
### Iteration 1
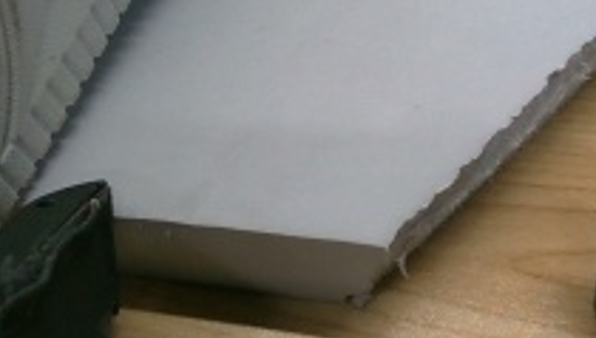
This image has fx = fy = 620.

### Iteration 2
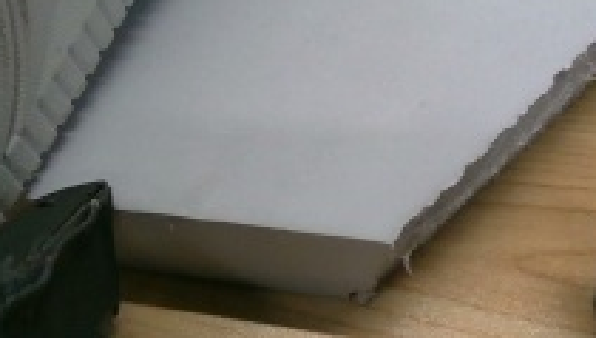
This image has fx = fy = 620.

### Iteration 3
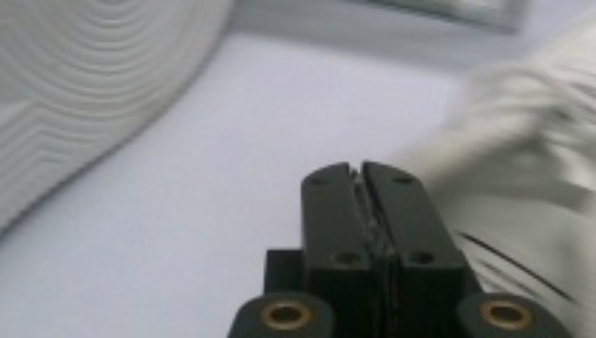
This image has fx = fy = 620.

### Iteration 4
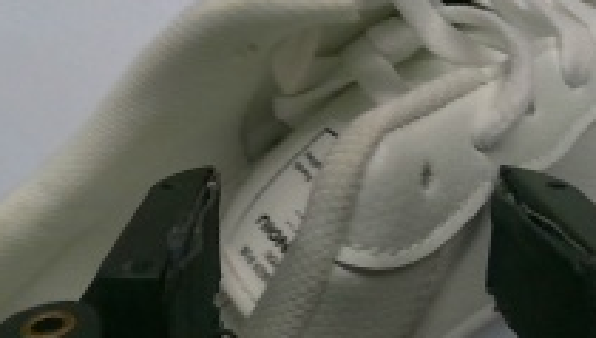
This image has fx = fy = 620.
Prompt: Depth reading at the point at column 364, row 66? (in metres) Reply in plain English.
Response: The depth is 0.162 m.

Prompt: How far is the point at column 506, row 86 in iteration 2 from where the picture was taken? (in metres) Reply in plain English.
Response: Approximately 0.110 m.

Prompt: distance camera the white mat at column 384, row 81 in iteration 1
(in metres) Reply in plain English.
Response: Roughly 0.113 m.

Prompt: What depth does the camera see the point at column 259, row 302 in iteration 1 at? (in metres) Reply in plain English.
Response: The point at column 259, row 302 in iteration 1 sits about 0.107 m away.

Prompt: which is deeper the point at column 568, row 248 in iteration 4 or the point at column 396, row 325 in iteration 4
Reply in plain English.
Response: That's the point at column 396, row 325 in iteration 4.

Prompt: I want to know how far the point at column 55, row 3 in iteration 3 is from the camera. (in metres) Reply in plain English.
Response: The camera is 0.233 m from the point at column 55, row 3 in iteration 3.

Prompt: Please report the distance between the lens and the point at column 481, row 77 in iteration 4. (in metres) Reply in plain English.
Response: 0.132 m from the camera.

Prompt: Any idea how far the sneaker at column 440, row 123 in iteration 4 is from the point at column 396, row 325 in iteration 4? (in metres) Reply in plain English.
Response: Straight line: 0.038 m.

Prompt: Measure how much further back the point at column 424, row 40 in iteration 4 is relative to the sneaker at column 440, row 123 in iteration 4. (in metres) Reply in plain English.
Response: It's 0.037 m deeper.

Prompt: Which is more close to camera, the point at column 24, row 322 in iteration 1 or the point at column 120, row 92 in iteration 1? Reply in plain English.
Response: It's the point at column 24, row 322 in iteration 1.

